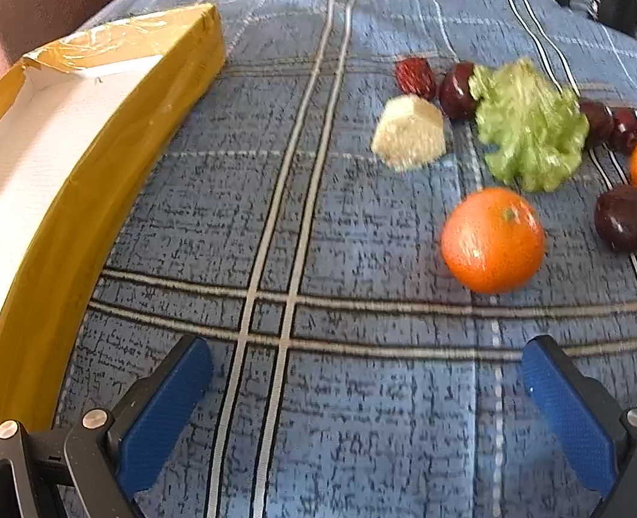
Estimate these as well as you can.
1. Estimate depth: the surface at (587, 290).
4.4 inches.
2. how far away is the yellow tray seen at (70, 181) from the camera in this shot
4.5 inches.
3. Is the surface at (216, 70) in front of the surface at (306, 207), as seen from the camera?
No.
4. camera to the surface at (178, 150) distance pls
7.0 inches.
5. Tell me how far into the scene the surface at (542, 416) sits, measured from the camera.
3.7 inches.
6. If you measured from the camera, would the surface at (169, 14) or the surface at (482, 448) be closer?
The surface at (482, 448).
7. Based on this photo, what's the distance between the surface at (216, 70) and the yellow tray seen at (70, 181)?
5.2 inches.
